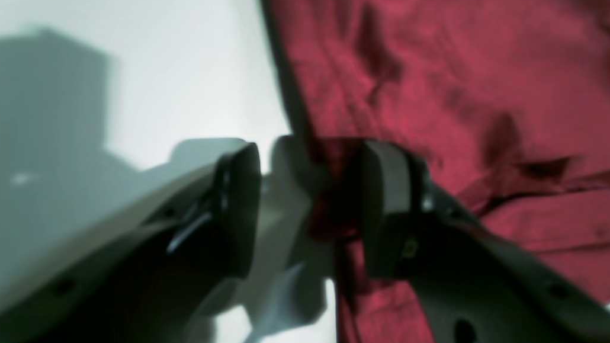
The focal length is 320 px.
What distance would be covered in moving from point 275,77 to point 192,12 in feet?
0.114

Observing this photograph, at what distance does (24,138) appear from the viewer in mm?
101

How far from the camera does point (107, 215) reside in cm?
10.7

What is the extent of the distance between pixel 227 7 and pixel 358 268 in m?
0.108

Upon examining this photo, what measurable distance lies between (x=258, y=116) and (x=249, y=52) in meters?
0.023

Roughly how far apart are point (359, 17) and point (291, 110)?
4.7 cm

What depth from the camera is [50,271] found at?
0.337 feet

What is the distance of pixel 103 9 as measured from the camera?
0.108 meters

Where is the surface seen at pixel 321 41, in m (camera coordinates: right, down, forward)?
(0.007, -0.049, 0.124)

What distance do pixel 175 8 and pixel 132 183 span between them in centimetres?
6.1

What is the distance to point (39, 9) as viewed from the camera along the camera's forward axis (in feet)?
0.338

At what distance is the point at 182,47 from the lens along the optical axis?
0.376ft

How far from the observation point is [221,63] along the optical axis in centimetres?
11.8

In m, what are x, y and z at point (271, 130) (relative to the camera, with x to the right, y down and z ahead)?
(-0.012, -0.015, 0.123)

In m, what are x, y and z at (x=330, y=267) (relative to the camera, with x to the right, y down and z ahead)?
(0.010, 0.039, 0.128)

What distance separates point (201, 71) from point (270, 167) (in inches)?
1.62

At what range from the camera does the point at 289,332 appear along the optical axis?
0.407 feet

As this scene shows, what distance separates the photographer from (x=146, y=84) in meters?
0.111
